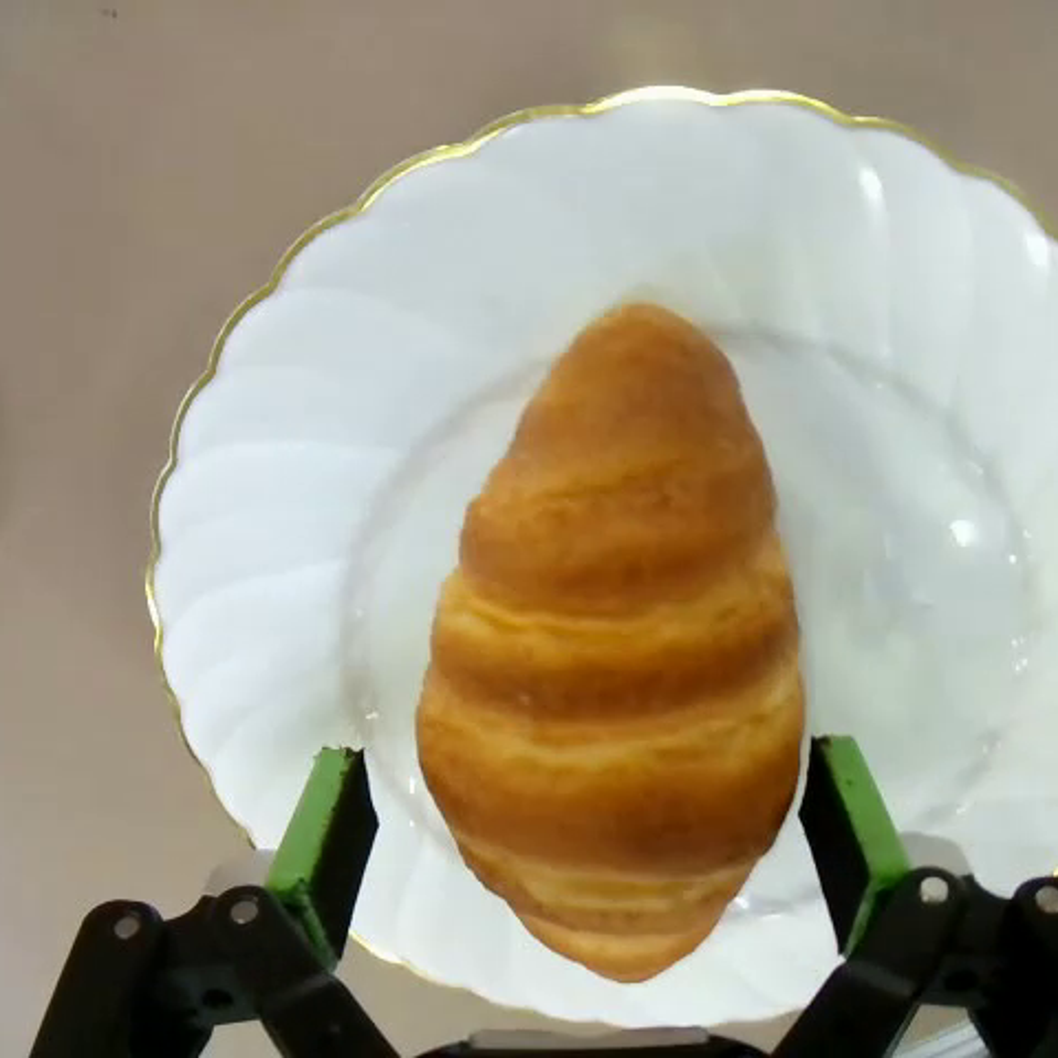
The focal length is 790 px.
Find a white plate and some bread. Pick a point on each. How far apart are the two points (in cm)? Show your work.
White plate: pixel (946, 400), depth ≈ 12.1 cm
Bread: pixel (611, 649), depth ≈ 11.3 cm
Offset in the image plane ≈ 7.0 cm
Depth offset = 12.1 − 11.3 = 0.8 cm
Distance = √(offset in the image plane² + depth offset²) = √(7.0² + 0.8²) = 7.0 cm
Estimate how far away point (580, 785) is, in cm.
11.4
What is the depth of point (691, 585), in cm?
11.2
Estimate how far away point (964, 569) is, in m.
0.137
